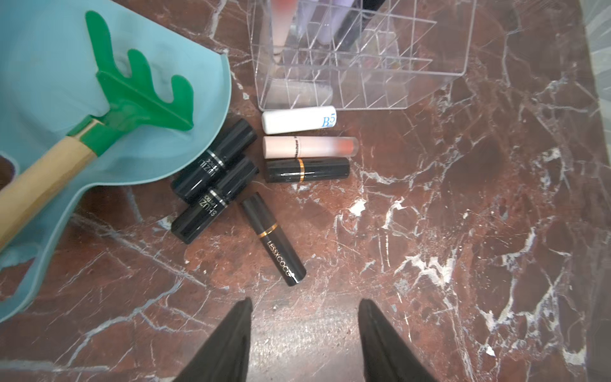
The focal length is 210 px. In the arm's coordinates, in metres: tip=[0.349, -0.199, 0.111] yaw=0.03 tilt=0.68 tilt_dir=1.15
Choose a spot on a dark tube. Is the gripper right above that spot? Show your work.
Dark tube: pixel (274, 239)
Going straight down, the gripper lands at: (266, 265)
Error right in the image ~ 0.003 m
Error up in the image ~ 0.023 m
Image right, in the arm's axes = (cos(yaw), sin(yaw)) = (cos(0.03), sin(0.03)) = (1.000, 0.030)
Image up, in the arm's axes = (-sin(yaw), cos(yaw)) = (-0.030, 1.000)
Move = error right * image right + error up * image up = 0.003 * (1.000, 0.030) + 0.023 * (-0.030, 1.000) = (0.002, 0.023) m
Goal = tip + move = (0.349, -0.199) + (0.002, 0.023) = (0.351, -0.176) m
Length of the move = sqrt(0.002**2 + 0.023**2) = 0.023 m
Lined up (within 0.02 m)? 0.023 >= 0.02, so no
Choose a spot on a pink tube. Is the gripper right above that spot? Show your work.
Pink tube: pixel (310, 146)
Going straight down, the gripper lands at: (266, 265)
Error right in the image ~ 0.035 m
Error up in the image ~ 0.099 m
Image right, in the arm's axes = (cos(yaw), sin(yaw)) = (cos(0.03), sin(0.03)) = (1.000, 0.030)
Image up, in the arm's axes = (-sin(yaw), cos(yaw)) = (-0.030, 1.000)
Move = error right * image right + error up * image up = 0.035 * (1.000, 0.030) + 0.099 * (-0.030, 1.000) = (0.032, 0.100) m
Goal = tip + move = (0.349, -0.199) + (0.032, 0.100) = (0.381, -0.099) m
Length of the move = sqrt(0.032**2 + 0.100**2) = 0.105 m
Lined up (within 0.02 m)? 0.105 >= 0.02, so no
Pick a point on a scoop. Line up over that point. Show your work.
Scoop: pixel (50, 99)
Going straight down, the gripper lands at: (266, 265)
Error right in the image ~ -0.154 m
Error up in the image ~ 0.117 m
Image right, in the arm's axes = (cos(yaw), sin(yaw)) = (cos(0.03), sin(0.03)) = (1.000, 0.030)
Image up, in the arm's axes = (-sin(yaw), cos(yaw)) = (-0.030, 1.000)
Move = error right * image right + error up * image up = -0.154 * (1.000, 0.030) + 0.117 * (-0.030, 1.000) = (-0.158, 0.112) m
Goal = tip + move = (0.349, -0.199) + (-0.158, 0.112) = (0.191, -0.087) m
Length of the move = sqrt((-0.158)**2 + 0.112**2) = 0.194 m
Already lined up (within 0.02 m)? 0.194 >= 0.02, so no
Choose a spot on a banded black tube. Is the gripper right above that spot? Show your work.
Banded black tube: pixel (307, 170)
Going straight down, the gripper lands at: (266, 265)
Error right in the image ~ 0.031 m
Error up in the image ~ 0.078 m
Image right, in the arm's axes = (cos(yaw), sin(yaw)) = (cos(0.03), sin(0.03)) = (1.000, 0.030)
Image up, in the arm's axes = (-sin(yaw), cos(yaw)) = (-0.030, 1.000)
Move = error right * image right + error up * image up = 0.031 * (1.000, 0.030) + 0.078 * (-0.030, 1.000) = (0.029, 0.079) m
Goal = tip + move = (0.349, -0.199) + (0.029, 0.079) = (0.378, -0.120) m
Length of the move = sqrt(0.029**2 + 0.079**2) = 0.084 m
Lined up (within 0.02 m)? 0.084 >= 0.02, so no
